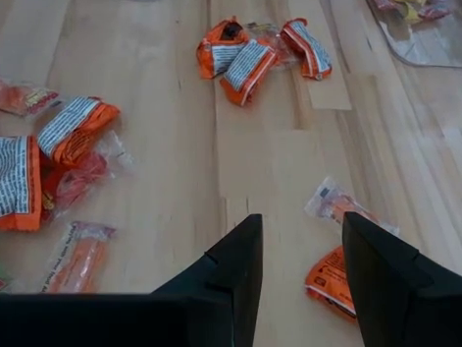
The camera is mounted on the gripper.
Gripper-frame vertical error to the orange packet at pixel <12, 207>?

Down by 3.3 cm

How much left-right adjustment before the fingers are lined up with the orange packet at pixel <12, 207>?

Left by 16.5 cm

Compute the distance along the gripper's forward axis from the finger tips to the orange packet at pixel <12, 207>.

About 7.7 cm

